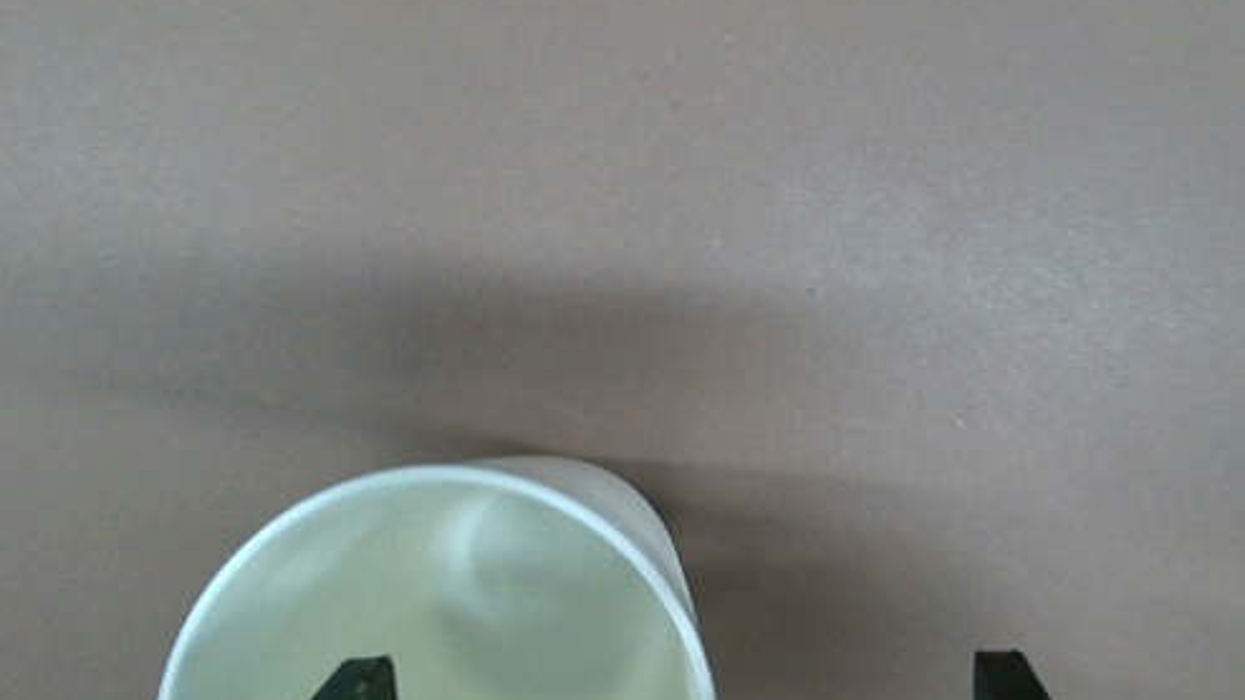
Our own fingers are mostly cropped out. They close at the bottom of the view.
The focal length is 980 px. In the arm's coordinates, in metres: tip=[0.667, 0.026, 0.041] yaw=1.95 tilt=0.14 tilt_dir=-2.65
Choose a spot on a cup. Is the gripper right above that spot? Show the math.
Cup: at (518, 585)
Spot straight below the gripper: (686, 668)
Offset right in the image: about -0.039 m
Offset up in the image: about 0.003 m
Image right, in the arm's axes = (cos(yaw), sin(yaw)) = (cos(1.95), sin(1.95)) = (-0.370, 0.929)
Image up, in the arm's axes = (-sin(yaw), cos(yaw)) = (-0.929, -0.370)
Move = offset right * image right + offset up * image up = -0.039 * (-0.370, 0.929) + 0.003 * (-0.929, -0.370) = (0.012, -0.037) m
Target = tip + move = (0.667, 0.026) + (0.012, -0.037) = (0.679, -0.011) m
Distance to move = sqrt(0.012^2 + (-0.037)^2) = 0.039 m
Lined up (within 0.02 m)? 0.039 >= 0.02, so no
